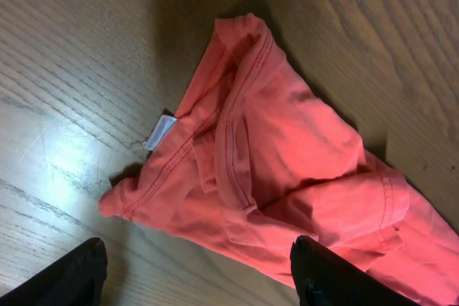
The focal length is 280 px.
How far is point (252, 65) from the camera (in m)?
0.191
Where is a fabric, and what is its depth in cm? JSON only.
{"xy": [262, 174], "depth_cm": 24.4}
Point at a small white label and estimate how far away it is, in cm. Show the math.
Location: (167, 120)
Edge pixels: (146, 149), (169, 116)
Apparent span = √((169 - 146)² + (149 - 116)²) = 40 px
Actual span ≈ 3.3 cm
Depth = focal length · actual span / apparent span = 280 · 3.3 / 40 = 23.1 cm
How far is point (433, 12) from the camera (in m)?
0.232
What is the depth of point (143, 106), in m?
0.213
